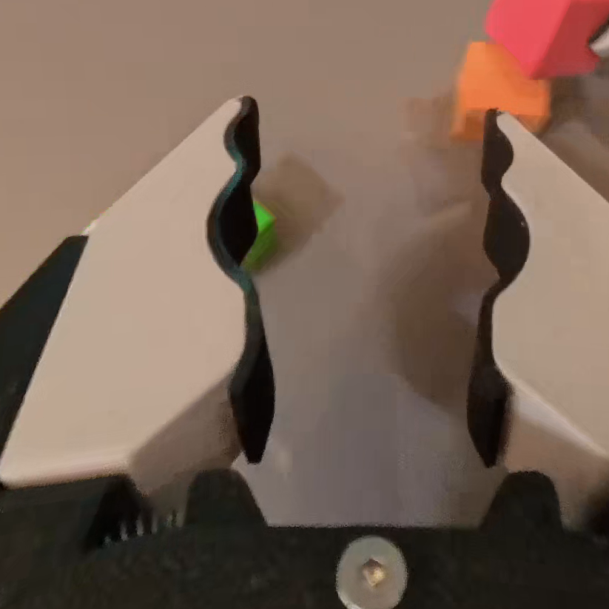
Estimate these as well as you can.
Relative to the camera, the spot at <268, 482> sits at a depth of 0.19 m.
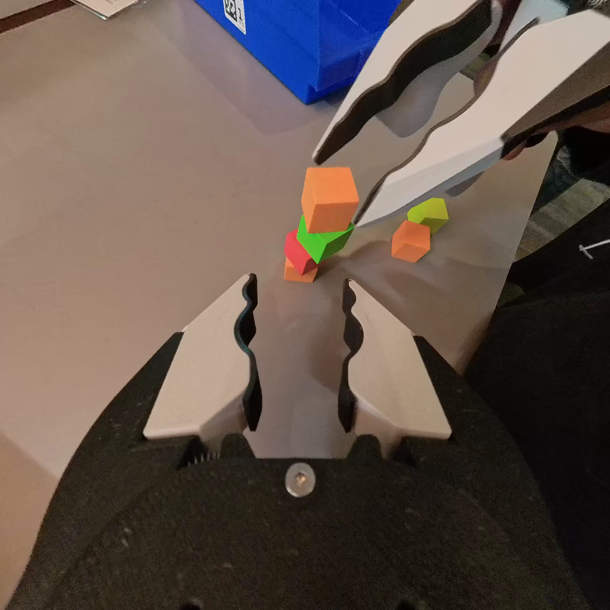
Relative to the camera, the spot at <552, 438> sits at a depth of 0.15 m.
